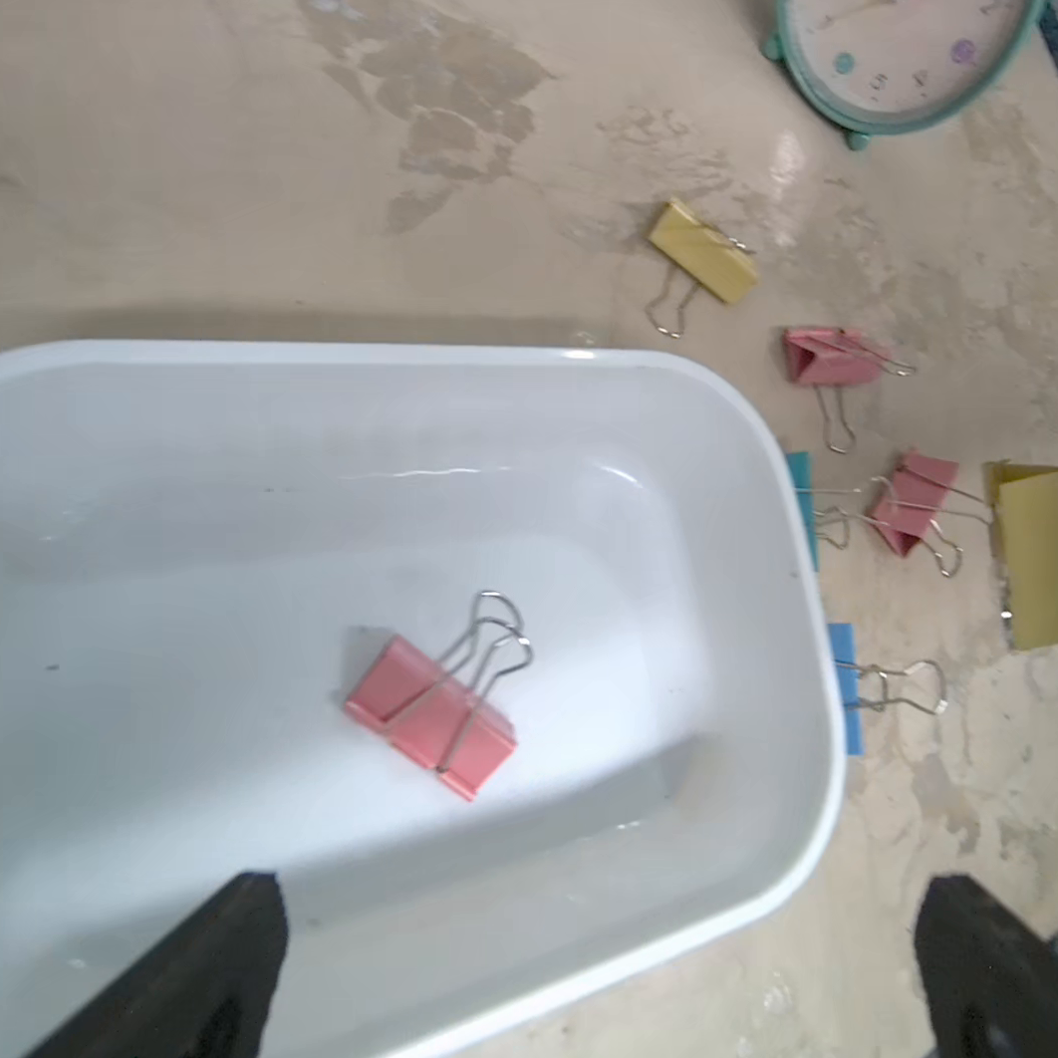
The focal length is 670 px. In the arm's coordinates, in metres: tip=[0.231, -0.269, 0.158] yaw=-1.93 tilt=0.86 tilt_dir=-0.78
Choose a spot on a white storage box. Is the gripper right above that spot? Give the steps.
White storage box: at (325, 351)
Going straight down, the gripper lands at: (434, 818)
Gap right in the picture: about -0.047 m
Gap up in the picture: about 0.111 m
Picture right, in the arm's axes = (cos(yaw), sin(yaw)) = (cos(-1.93), sin(-1.93)) = (-0.352, -0.936)
Picture up, in the arm's axes = (-sin(yaw), cos(yaw)) = (0.936, -0.352)
Move = gap right * picture right + gap up * picture up = -0.047 * (-0.352, -0.936) + 0.111 * (0.936, -0.352) = (0.120, 0.005) m
Target = tip + move = (0.231, -0.269) + (0.120, 0.005) = (0.351, -0.264) m
Distance to move = sqrt(0.120^2 + 0.005^2) = 0.120 m
Lined up (within 0.02 m)? 0.120 >= 0.02, so no
